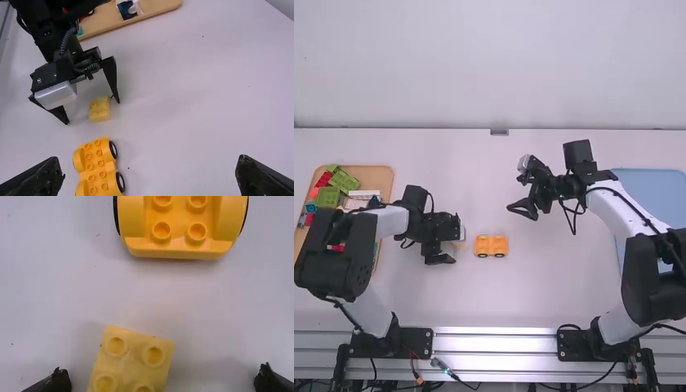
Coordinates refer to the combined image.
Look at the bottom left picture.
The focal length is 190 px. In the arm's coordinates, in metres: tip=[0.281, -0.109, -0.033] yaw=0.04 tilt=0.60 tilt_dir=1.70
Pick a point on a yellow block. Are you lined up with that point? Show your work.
Yellow block: at (131, 378)
Spot straight below the gripper: (160, 380)
Offset right in the picture ~ -0.012 m
Offset up in the picture ~ 0.003 m
Picture right, in the arm's axes = (cos(yaw), sin(yaw)) = (cos(0.04), sin(0.04)) = (0.999, 0.040)
Picture up, in the arm's axes = (-sin(yaw), cos(yaw)) = (-0.040, 0.999)
Move = offset right * picture right + offset up * picture up = -0.012 * (0.999, 0.040) + 0.003 * (-0.040, 0.999) = (-0.012, 0.003) m
Target = tip + move = (0.281, -0.109) + (-0.012, 0.003) = (0.269, -0.106) m
Length of the move = sqrt((-0.012)**2 + 0.003**2) = 0.012 m
Lined up (within 0.02 m)? 0.012 < 0.02, so yes
